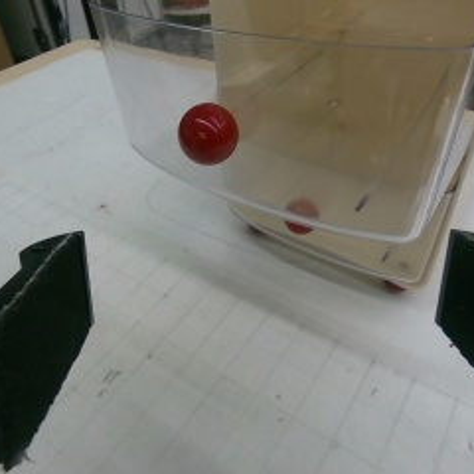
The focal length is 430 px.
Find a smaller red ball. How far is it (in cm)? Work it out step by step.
Location: (208, 131)
Edge pixels: (187, 155), (229, 113)
Apparent size = √((229 - 187)² + (155 - 113)²) = 59 px
Actual size ≈ 1.7 cm
Depth = focal length · actual size / apparent size = 430 · 1.7 / 59 = 12.4 cm
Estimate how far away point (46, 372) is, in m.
0.079
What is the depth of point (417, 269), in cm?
21.2
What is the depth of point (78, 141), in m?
0.403
